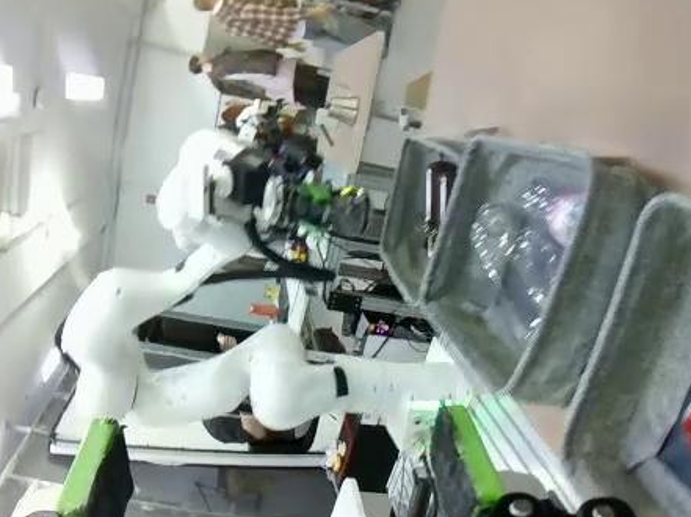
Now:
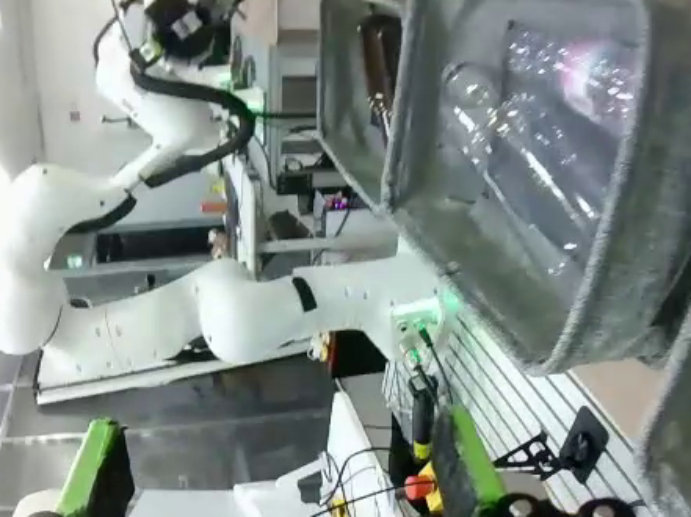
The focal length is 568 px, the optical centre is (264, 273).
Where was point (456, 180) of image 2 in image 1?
[477, 290]
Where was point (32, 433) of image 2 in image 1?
[37, 476]
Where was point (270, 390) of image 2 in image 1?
[270, 502]
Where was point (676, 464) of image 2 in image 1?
[586, 462]
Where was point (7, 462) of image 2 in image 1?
[6, 496]
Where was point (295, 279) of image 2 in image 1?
[335, 368]
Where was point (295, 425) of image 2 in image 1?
out of view
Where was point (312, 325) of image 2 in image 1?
[342, 408]
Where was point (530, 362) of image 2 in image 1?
[497, 390]
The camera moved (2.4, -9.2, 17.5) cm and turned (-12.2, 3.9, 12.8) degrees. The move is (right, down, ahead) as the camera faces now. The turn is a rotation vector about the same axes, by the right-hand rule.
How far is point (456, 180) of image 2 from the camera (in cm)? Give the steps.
In image 1: (477, 290)
Lens distortion: too large to triangulate
Depth ≈ 50.9 cm
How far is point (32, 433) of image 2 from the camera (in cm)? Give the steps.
In image 1: (37, 476)
Lens distortion: too large to triangulate
Depth ≈ 341.0 cm
